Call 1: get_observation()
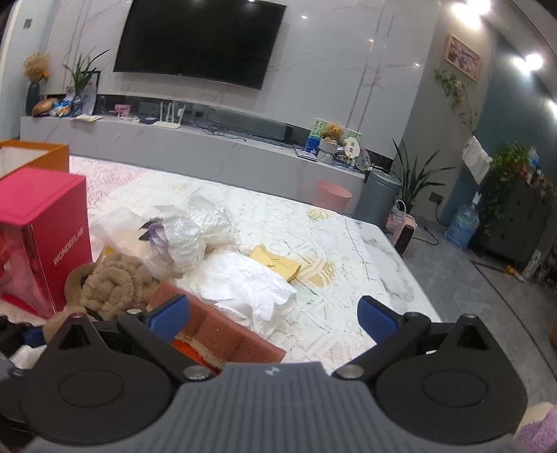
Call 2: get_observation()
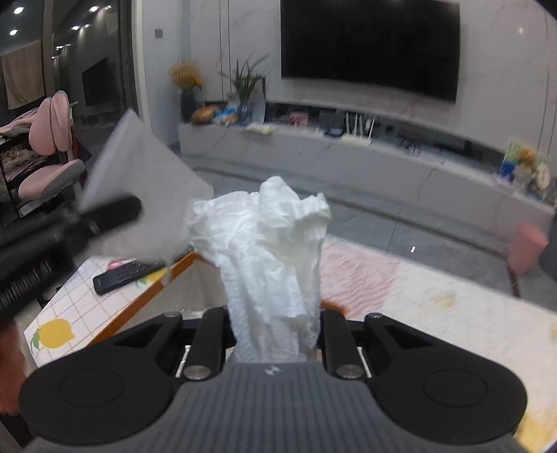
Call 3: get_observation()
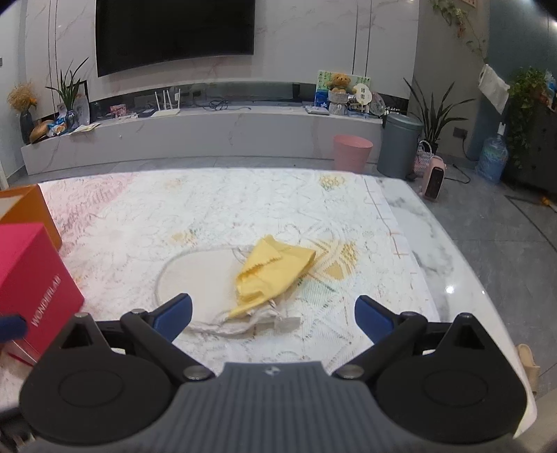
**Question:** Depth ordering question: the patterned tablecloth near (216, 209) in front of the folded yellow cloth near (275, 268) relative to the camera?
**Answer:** No.

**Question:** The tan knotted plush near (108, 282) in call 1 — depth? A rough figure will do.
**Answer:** Roughly 19 cm from the viewpoint.

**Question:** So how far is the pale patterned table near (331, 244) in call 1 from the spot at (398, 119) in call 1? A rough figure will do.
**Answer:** Approximately 179 cm.

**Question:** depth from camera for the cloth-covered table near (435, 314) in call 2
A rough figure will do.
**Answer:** It's roughly 36 cm from the lens.

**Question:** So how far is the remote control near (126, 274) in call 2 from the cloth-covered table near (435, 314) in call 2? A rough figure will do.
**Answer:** Around 55 cm, point to point.

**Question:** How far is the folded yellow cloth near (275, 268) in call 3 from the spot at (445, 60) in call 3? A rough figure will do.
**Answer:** Estimated: 219 cm.

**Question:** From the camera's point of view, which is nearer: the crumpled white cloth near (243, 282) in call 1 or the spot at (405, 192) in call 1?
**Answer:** The crumpled white cloth near (243, 282) in call 1 is nearer.

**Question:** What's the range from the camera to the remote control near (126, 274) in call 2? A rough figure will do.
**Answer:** Approximately 43 cm.

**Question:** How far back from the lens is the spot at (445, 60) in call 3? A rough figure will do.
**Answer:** The spot at (445, 60) in call 3 sits about 135 cm away.

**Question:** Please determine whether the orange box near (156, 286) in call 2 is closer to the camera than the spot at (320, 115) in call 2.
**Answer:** Yes.

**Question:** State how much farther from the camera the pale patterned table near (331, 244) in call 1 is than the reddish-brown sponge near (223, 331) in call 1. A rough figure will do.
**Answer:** Around 32 cm, I think.

